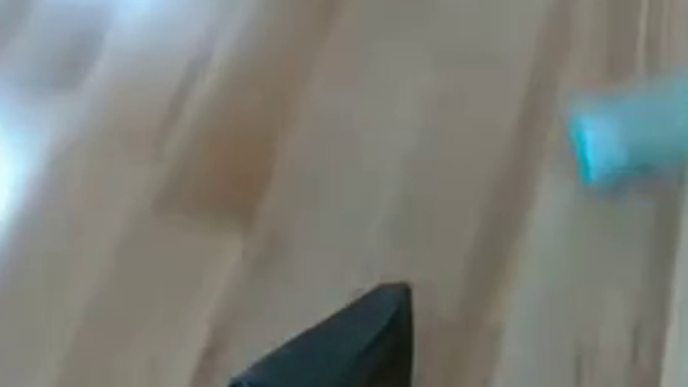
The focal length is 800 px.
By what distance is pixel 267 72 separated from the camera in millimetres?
294

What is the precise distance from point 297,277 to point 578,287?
3.33 inches

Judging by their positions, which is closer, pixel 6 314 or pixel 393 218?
pixel 393 218

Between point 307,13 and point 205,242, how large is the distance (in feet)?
0.306

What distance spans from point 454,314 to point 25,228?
0.154 meters

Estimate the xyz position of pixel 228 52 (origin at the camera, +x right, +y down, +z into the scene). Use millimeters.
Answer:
(-40, -51, 305)

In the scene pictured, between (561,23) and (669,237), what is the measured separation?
8.7 centimetres

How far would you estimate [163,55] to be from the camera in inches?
12.41

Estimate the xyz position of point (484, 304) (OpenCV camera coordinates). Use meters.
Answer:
(0.040, 0.031, 0.222)

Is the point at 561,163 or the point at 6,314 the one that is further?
the point at 6,314

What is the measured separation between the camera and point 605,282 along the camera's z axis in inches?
8.33

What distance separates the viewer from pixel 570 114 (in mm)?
242

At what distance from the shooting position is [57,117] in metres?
0.318

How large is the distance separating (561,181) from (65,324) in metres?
0.159

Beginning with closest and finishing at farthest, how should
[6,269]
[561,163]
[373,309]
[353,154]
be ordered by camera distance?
[373,309]
[561,163]
[353,154]
[6,269]

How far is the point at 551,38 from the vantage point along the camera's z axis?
10.16 inches

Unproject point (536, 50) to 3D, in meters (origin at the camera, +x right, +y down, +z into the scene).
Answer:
(0.063, -0.047, 0.258)

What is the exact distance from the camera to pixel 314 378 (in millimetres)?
78

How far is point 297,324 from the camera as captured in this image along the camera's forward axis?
240 millimetres

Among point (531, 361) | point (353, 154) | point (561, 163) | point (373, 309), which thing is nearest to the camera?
point (373, 309)

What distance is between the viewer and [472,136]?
25.0cm

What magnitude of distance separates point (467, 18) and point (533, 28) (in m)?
0.024
